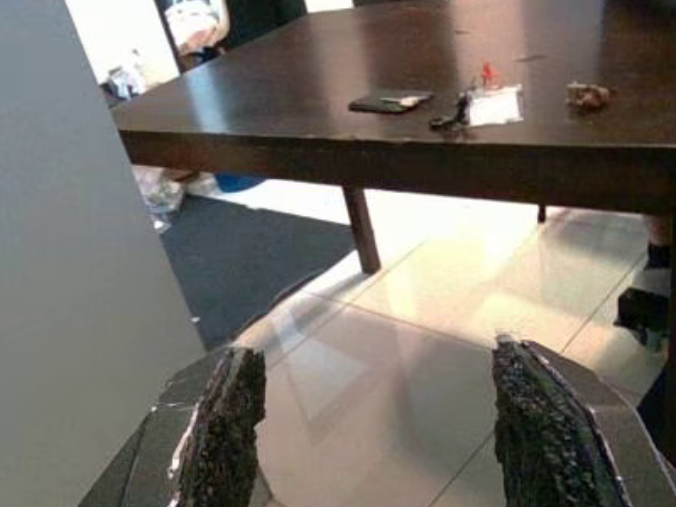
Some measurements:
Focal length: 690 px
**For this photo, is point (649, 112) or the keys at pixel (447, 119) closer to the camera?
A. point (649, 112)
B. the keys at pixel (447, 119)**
A.

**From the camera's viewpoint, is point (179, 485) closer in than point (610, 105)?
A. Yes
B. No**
A.

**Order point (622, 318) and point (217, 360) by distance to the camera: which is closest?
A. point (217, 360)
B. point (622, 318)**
A.

